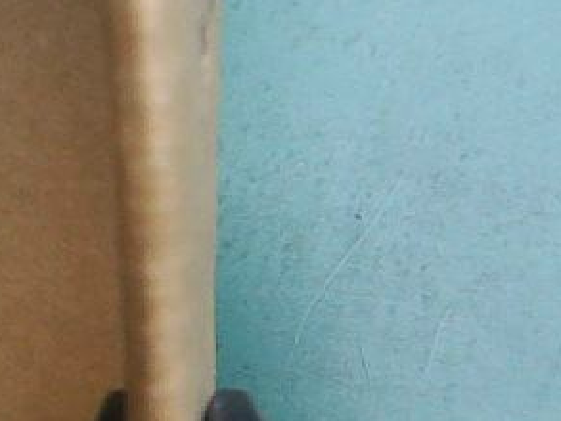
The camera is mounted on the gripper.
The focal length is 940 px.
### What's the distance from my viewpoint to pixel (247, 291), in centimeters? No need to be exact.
37 cm

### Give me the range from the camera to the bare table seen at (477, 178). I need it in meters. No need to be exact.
0.38 m

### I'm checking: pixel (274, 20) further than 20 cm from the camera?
Yes

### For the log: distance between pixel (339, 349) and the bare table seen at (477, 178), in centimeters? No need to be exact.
9 cm

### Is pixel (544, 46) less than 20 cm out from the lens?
No

